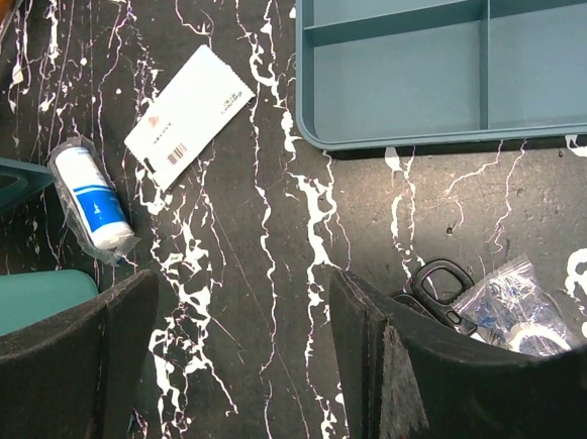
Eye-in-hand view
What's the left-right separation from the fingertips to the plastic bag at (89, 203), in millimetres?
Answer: For the plastic bag at (89, 203): 124mm to the left.
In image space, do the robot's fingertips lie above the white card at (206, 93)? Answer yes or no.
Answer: No.
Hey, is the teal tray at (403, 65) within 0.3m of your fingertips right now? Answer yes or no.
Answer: Yes
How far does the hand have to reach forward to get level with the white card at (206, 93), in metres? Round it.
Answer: Something like 0.19m.
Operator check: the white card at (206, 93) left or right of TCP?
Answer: The white card at (206, 93)? left.
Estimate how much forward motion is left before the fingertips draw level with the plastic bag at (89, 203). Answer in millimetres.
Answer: Something like 131mm.
